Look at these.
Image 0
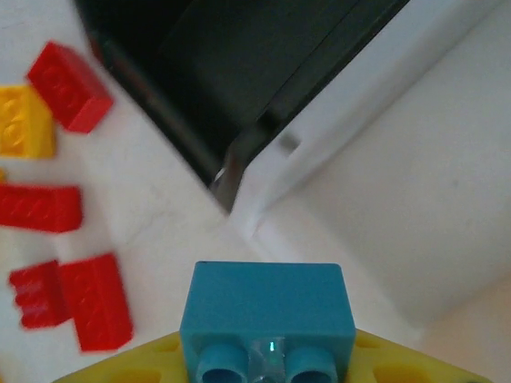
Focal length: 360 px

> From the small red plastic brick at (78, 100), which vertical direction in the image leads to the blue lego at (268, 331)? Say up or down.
down
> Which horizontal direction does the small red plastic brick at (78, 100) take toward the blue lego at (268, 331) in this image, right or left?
right
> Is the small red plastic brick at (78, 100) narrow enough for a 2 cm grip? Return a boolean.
false
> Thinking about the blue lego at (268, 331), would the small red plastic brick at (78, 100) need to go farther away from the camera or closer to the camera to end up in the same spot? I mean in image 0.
closer
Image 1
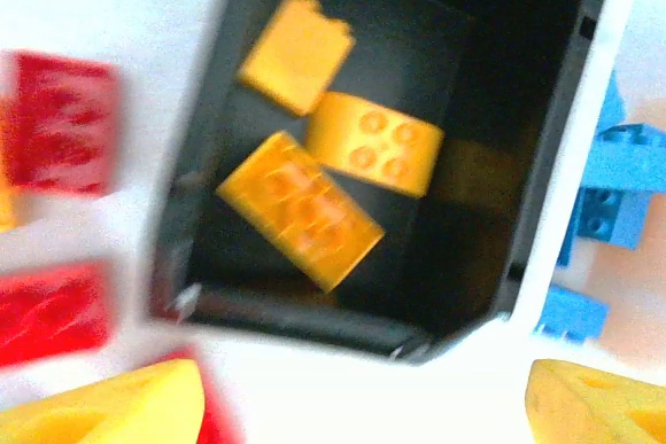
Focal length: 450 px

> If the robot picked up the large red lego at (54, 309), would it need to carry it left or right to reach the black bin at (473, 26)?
right
